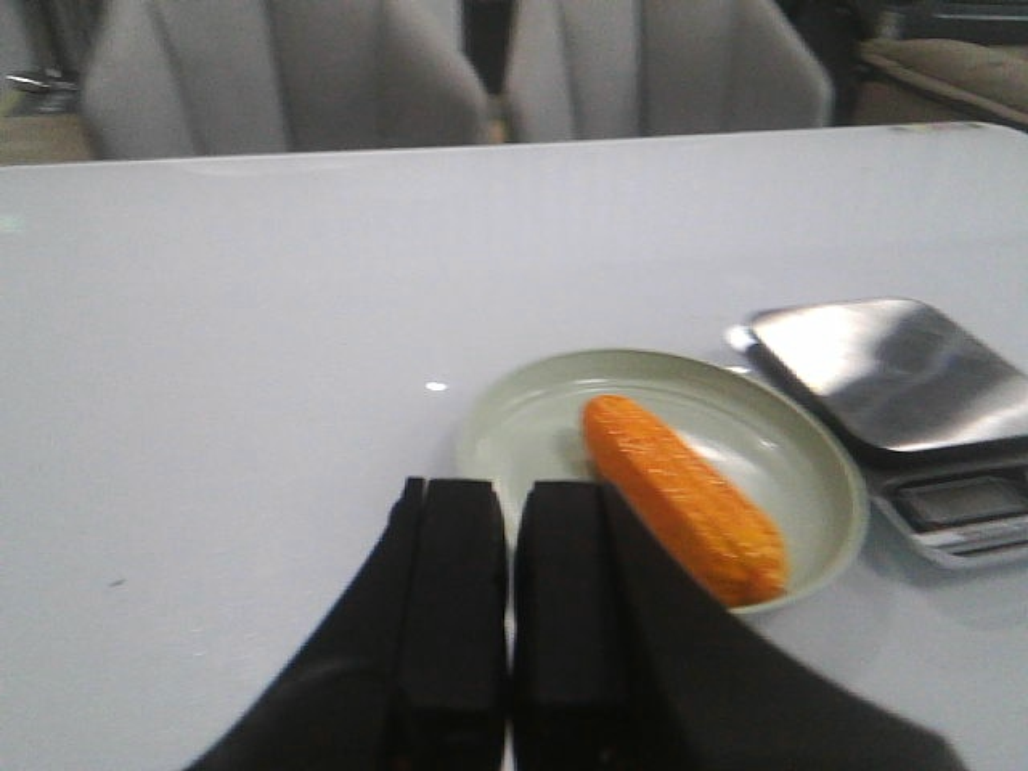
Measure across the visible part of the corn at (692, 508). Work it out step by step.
Real size ≈ 13.2 cm
Opposite edges: (587, 403), (778, 594)
Size in the image = sqrt((778 - 587)^2 + (594 - 403)^2) = 270 px
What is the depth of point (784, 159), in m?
0.877
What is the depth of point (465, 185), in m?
0.786
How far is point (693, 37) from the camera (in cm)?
118.8
